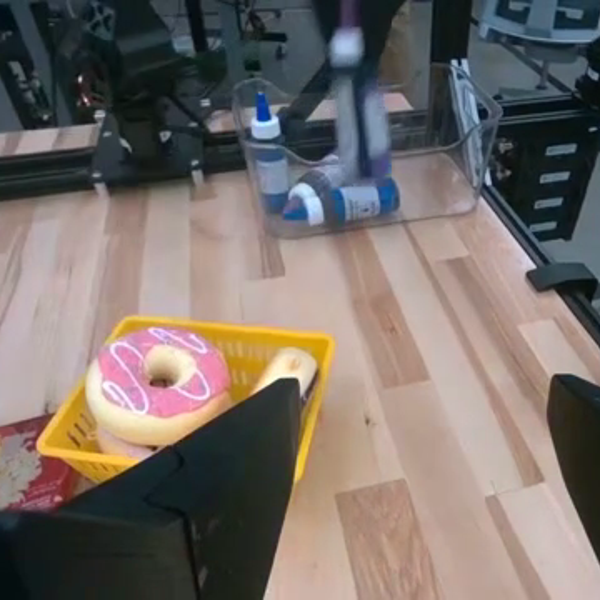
Right now, the donut at 157,375 is 27.7cm from the gripper tips.
